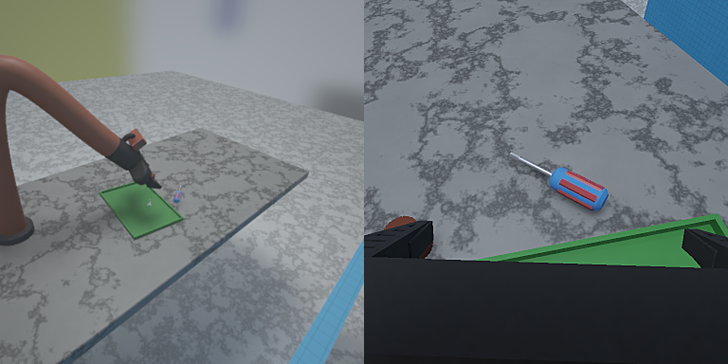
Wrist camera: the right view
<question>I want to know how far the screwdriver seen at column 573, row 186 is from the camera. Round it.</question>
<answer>Somewhere near 21 cm.</answer>
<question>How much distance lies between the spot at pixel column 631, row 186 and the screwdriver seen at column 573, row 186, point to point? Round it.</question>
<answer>Just about 5 cm.</answer>
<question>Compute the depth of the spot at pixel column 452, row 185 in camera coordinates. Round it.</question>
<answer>Approximately 24 cm.</answer>
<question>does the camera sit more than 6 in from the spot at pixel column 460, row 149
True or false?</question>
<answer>true</answer>
